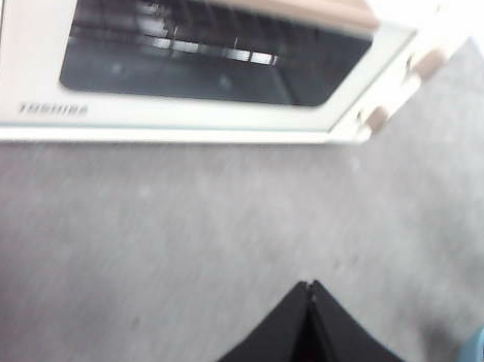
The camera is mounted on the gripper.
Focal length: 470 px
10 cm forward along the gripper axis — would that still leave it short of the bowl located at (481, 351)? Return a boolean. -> true
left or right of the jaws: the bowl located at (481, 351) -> The bowl located at (481, 351)? right.
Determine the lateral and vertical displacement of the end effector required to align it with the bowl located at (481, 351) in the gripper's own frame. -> Move 14.9 cm to the right and 19.2 cm down.
